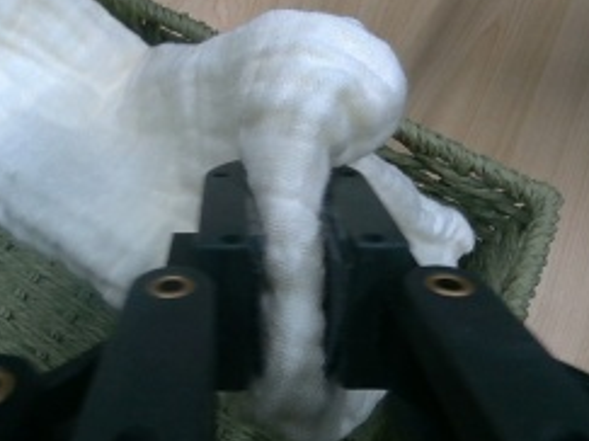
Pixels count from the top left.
Say which is more distant from the camera: point column 379, row 270 or point column 432, row 170. Answer in JSON.

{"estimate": "point column 432, row 170"}

What is the depth value of the white cloth at column 66, row 129, in centimetres? Answer in JSON.

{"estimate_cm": 13.9}

Who is nearer to the camera, point column 578, row 151 or point column 287, row 364? Answer in JSON.

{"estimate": "point column 287, row 364"}

